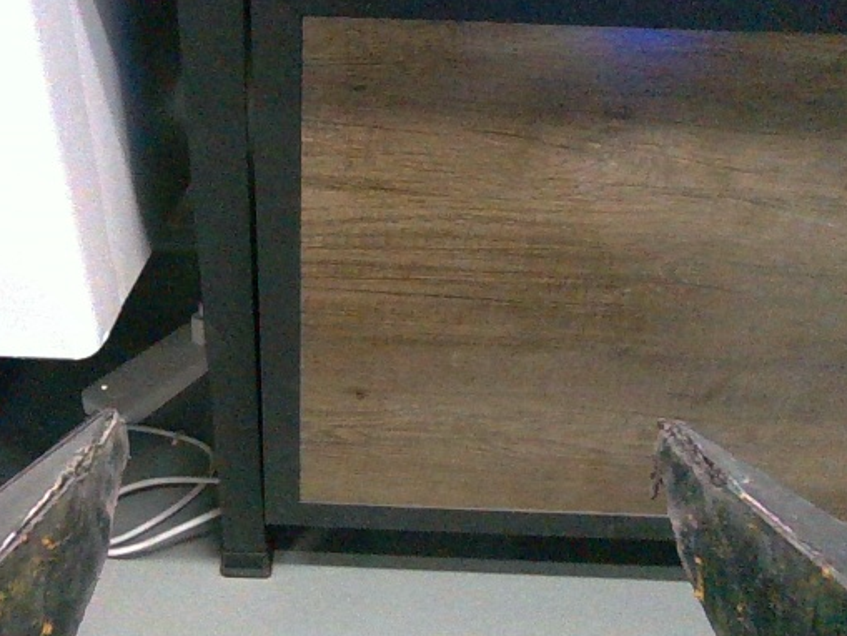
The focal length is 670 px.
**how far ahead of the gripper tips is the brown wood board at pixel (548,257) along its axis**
About 31.3 cm, forward only.

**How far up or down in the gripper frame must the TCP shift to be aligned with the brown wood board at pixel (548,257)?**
It's 12.5 cm down.

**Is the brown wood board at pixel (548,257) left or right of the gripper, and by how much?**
About 13.5 cm to the right, I think.

